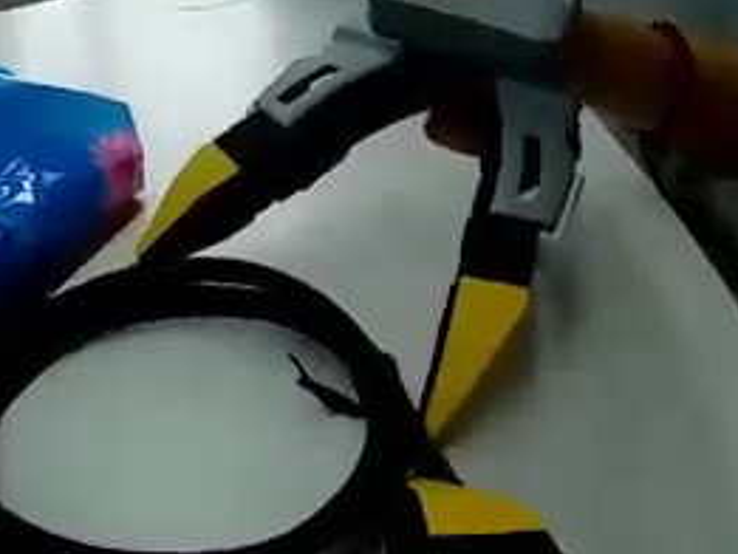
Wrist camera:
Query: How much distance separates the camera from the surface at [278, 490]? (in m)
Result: About 0.142 meters
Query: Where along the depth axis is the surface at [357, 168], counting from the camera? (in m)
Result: About 0.329 meters
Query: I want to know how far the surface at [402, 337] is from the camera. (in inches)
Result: About 8.0 inches
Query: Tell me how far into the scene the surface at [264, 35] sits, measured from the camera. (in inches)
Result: About 27.7 inches
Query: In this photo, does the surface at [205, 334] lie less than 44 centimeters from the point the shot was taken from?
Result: Yes
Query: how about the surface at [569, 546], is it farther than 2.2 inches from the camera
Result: Yes
